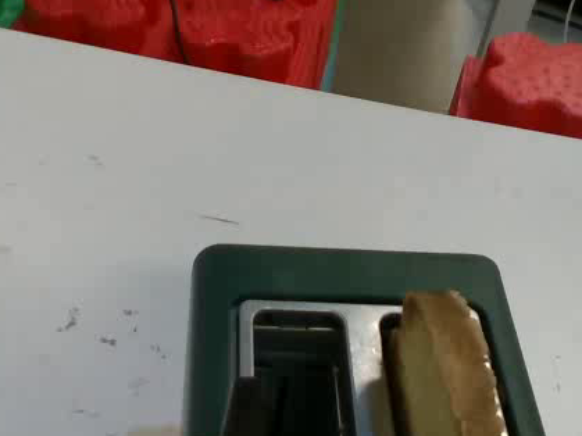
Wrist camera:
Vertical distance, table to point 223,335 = 162mm
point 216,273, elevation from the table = 165mm
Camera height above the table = 416mm
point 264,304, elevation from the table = 167mm
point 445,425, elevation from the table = 207mm
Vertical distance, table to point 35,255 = 0mm
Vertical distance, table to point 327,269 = 167mm
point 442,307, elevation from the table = 213mm
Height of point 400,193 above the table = 0mm
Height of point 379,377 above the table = 166mm
